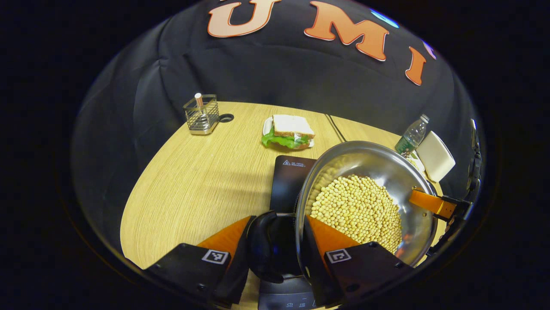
From the viewpoint of this photo, the spot at pixel (258, 248) is 8.2 cm away.
The spot at pixel (271, 95) sits 53.7 cm from the camera.
From the camera's viewpoint, the closer of the spot at pixel (191, 194) and the spot at pixel (254, 138) is the spot at pixel (191, 194).
